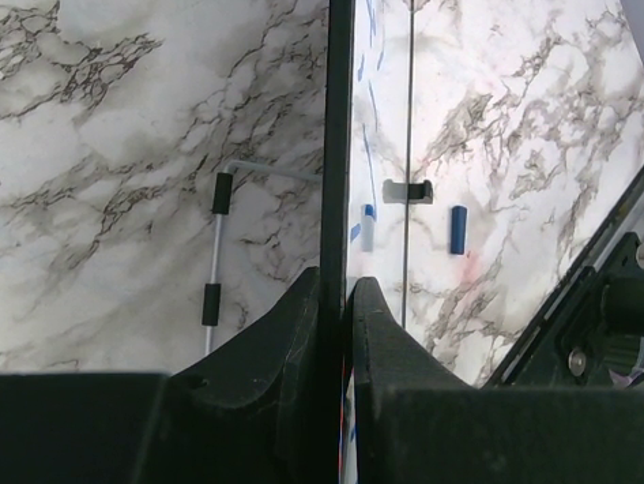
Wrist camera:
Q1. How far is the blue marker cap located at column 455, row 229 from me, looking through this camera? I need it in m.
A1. It's 0.460 m away.

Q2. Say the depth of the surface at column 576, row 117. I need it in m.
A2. It's 0.568 m away.

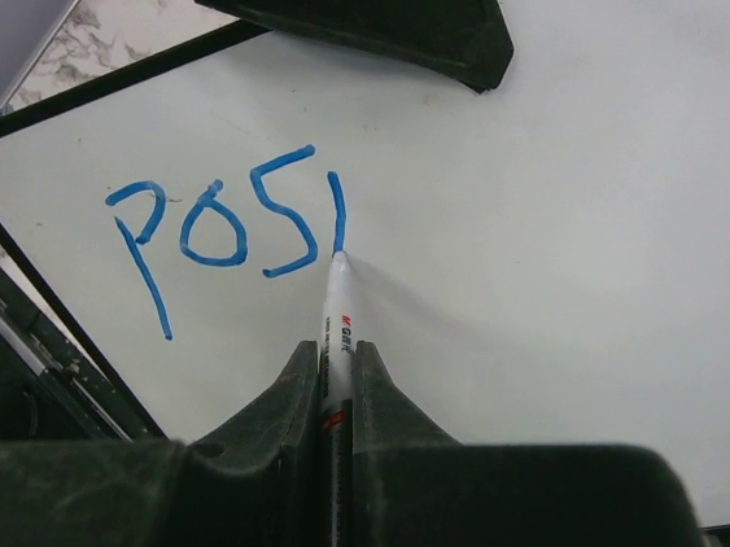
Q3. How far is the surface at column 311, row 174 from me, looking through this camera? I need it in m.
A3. It's 0.170 m away.

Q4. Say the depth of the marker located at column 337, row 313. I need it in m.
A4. It's 0.149 m away.

